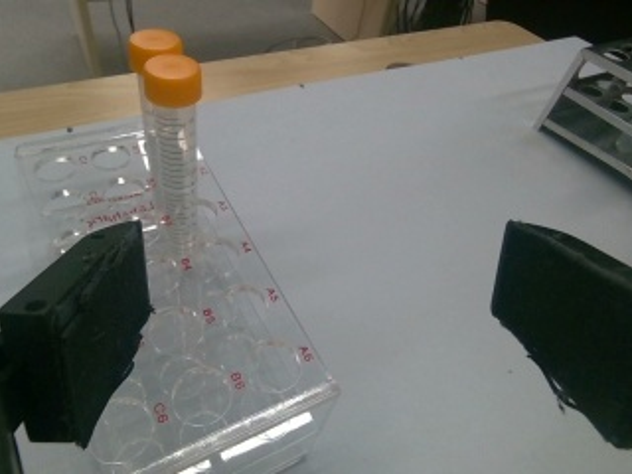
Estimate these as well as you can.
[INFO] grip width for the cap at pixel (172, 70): 2 cm
